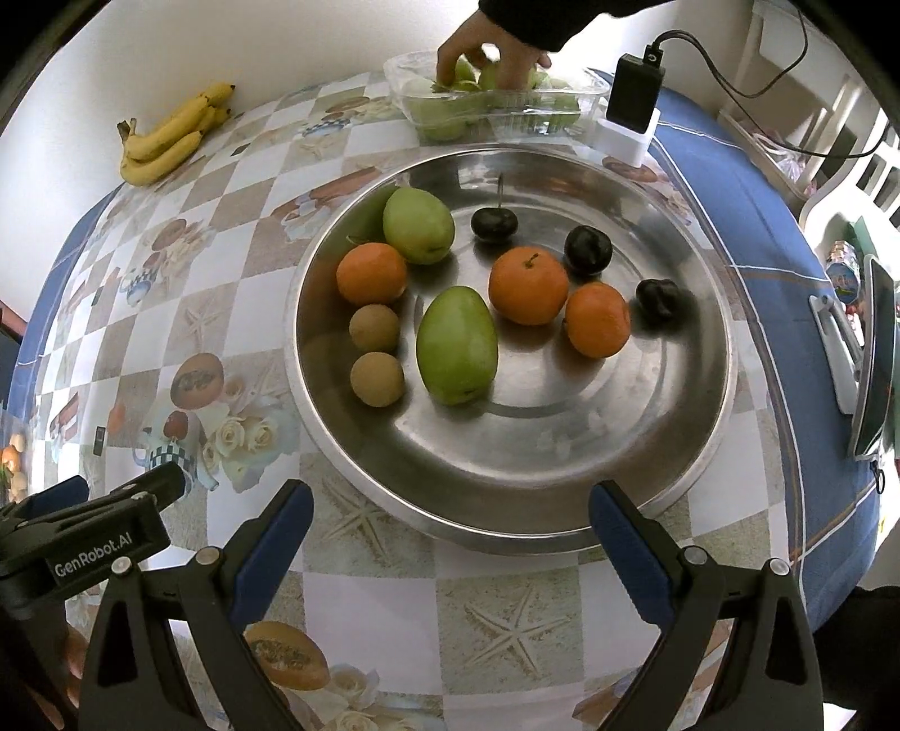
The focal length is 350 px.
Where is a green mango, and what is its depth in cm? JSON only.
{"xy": [457, 353], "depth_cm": 13.8}
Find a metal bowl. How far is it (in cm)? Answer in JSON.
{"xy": [498, 473], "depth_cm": 15.4}
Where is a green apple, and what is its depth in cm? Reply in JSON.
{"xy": [420, 226], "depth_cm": 16.7}
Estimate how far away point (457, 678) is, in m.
0.119
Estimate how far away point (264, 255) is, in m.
0.210
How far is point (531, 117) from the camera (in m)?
0.220
